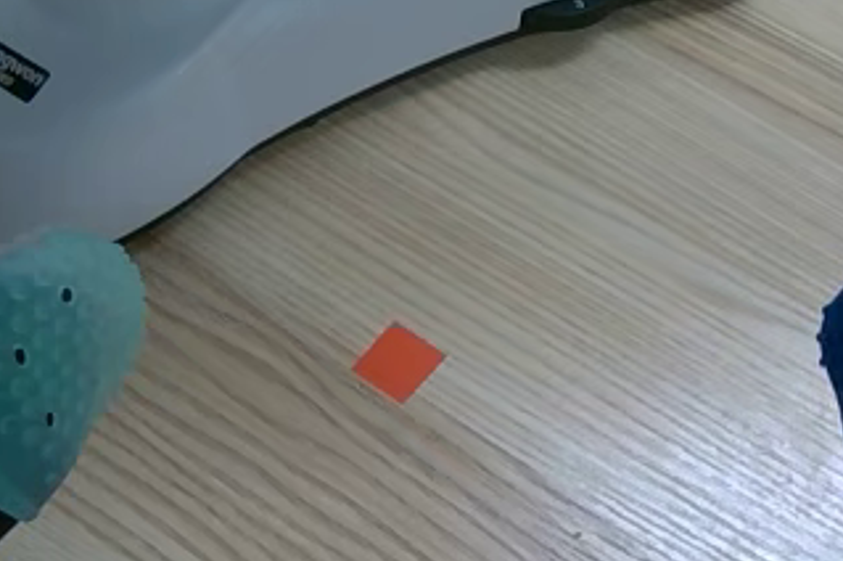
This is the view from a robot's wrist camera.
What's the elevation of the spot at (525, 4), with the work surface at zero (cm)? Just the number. 2.5
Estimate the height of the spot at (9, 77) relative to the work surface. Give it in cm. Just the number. 5.6
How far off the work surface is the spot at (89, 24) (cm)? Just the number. 6.4
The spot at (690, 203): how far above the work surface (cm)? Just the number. 0.0
